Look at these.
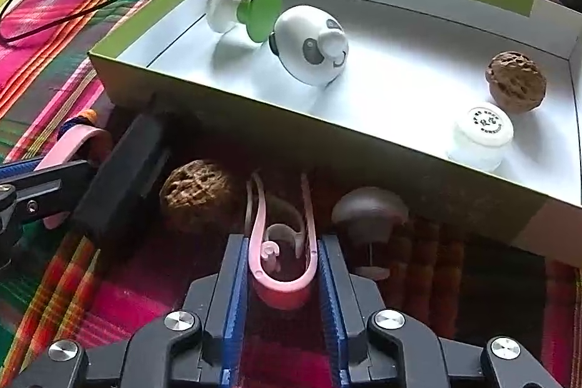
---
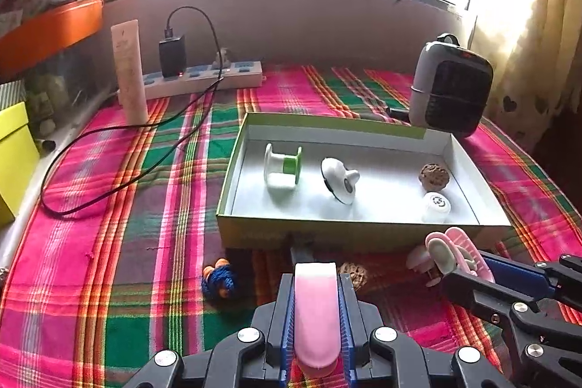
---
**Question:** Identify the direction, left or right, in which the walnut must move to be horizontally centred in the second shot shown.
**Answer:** left

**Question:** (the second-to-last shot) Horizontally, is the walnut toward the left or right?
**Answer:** left

